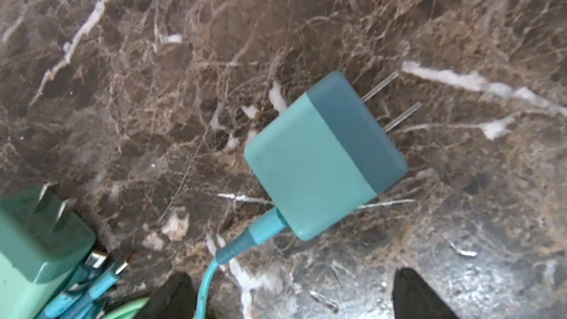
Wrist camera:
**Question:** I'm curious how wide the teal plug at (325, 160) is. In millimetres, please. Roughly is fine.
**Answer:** 45 mm

